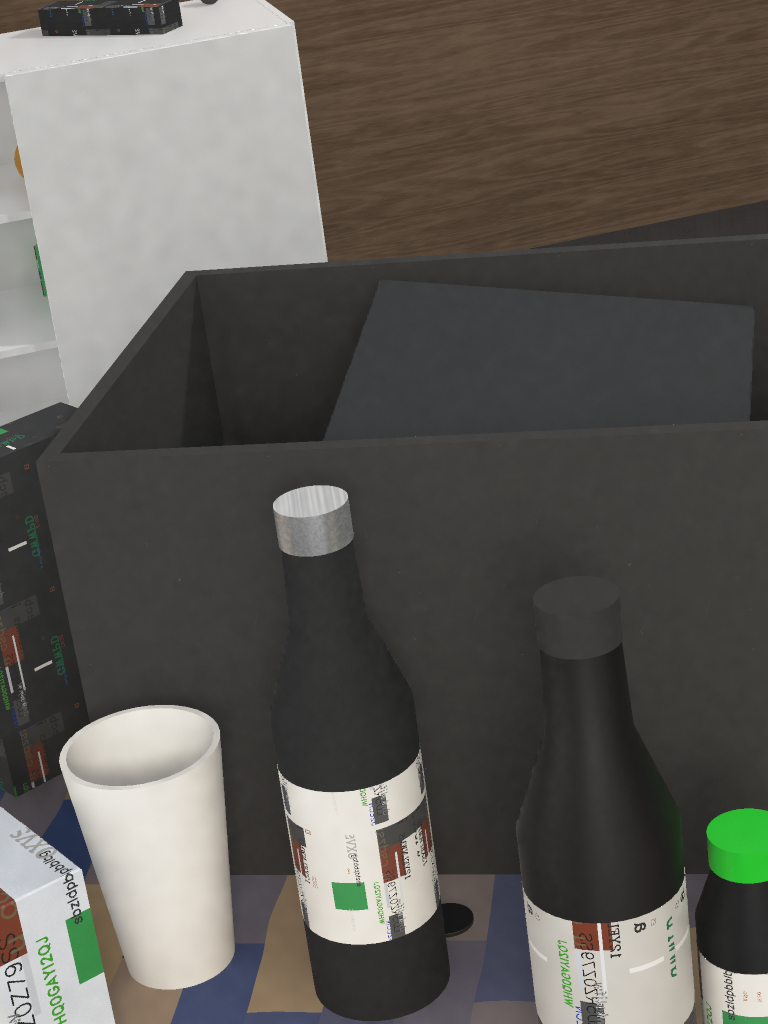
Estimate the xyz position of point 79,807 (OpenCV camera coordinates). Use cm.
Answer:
(-13.0, 12.6, 90.7)

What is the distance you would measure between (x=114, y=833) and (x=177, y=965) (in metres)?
0.08

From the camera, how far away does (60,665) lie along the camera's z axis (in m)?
1.11

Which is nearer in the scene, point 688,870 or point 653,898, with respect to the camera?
point 653,898

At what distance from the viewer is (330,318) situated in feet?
3.80

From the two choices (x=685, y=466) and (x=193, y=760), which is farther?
(x=193, y=760)

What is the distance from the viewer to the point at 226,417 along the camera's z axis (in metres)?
1.20

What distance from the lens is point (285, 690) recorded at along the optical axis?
0.86 meters

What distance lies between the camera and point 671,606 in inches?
36.06

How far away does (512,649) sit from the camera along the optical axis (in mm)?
939

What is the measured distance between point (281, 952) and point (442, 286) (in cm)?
35.8

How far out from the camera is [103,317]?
8.983 ft

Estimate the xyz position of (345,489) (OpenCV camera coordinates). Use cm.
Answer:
(-1.7, -1.0, 91.9)

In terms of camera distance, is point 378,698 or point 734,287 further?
point 734,287

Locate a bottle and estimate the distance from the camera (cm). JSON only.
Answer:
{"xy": [599, 832], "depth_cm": 74.4}

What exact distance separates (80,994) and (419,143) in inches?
145.87

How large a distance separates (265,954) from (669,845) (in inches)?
10.52

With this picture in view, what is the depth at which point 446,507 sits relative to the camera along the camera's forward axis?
91.4 cm
